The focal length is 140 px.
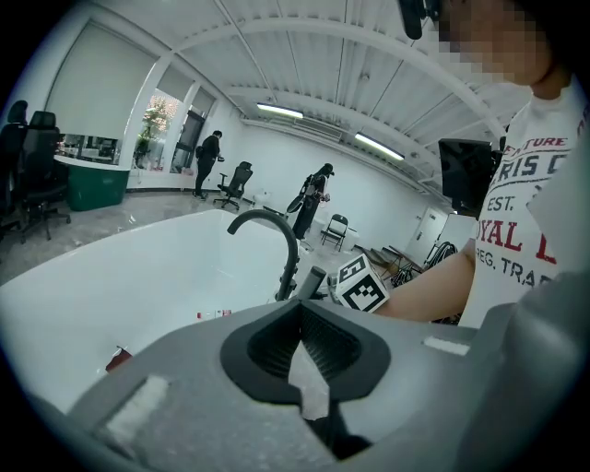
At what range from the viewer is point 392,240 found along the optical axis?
13.071 feet

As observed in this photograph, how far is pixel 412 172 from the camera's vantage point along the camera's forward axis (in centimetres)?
316.6

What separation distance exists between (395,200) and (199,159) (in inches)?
212.59

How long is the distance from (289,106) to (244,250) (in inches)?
141.54

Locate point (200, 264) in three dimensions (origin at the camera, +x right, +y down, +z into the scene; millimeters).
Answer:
(-692, 236, 882)

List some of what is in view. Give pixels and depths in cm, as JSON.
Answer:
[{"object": "faucet", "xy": [292, 247], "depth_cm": 32.9}]

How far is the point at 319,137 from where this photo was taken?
3.292 metres

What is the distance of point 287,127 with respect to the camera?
3.337m

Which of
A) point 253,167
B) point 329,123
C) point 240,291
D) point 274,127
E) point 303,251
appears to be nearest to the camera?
point 240,291

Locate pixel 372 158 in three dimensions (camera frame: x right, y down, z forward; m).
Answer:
(2.309, -2.207, 3.546)

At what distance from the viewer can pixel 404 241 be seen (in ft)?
12.881

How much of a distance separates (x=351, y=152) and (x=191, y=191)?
4.412m

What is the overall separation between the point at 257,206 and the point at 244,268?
2.906 meters

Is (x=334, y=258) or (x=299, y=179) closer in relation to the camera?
(x=334, y=258)

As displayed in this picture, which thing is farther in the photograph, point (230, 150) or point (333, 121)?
point (230, 150)

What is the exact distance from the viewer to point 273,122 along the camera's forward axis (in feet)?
11.129

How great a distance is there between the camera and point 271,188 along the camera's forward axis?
4136 millimetres

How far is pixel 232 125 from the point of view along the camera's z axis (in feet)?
10.847
